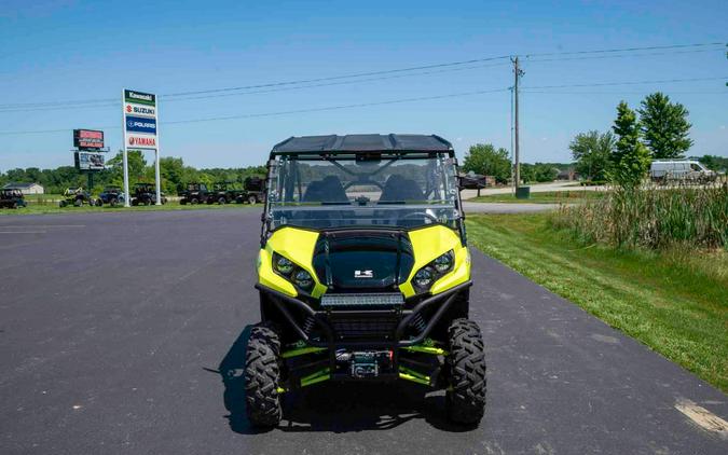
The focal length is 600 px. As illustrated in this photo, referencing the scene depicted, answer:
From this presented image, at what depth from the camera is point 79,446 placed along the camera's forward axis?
410cm

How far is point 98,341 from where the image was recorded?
6.89 meters

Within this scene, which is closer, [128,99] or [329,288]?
[329,288]

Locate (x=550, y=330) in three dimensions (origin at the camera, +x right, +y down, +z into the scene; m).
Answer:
(2.21, 1.22, 7.16)

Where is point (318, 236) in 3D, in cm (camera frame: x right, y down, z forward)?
(-34, 7, 460)

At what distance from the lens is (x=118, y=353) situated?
6.41 meters

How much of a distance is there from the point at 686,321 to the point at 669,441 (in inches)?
160

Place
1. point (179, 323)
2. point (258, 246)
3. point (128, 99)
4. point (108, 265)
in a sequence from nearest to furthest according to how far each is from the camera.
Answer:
point (179, 323) → point (108, 265) → point (258, 246) → point (128, 99)

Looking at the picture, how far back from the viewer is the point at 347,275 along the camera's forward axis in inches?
165

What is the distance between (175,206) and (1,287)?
37628 millimetres

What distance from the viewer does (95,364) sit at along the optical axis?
19.6 feet

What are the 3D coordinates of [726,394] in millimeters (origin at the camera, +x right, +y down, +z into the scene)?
(3014, 1386, 5031)

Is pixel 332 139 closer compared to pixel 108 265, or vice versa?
pixel 332 139

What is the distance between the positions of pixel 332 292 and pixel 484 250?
11.5m

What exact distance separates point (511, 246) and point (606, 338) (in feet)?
30.4

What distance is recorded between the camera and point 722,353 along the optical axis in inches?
245

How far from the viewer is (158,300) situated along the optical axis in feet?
30.3

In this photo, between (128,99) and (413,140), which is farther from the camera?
(128,99)

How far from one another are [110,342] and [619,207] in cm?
1229

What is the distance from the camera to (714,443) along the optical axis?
406 centimetres

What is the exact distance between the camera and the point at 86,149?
70.5 meters

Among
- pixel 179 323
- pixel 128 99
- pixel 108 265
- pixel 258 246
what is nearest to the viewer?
pixel 179 323

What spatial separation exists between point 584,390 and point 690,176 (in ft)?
35.2
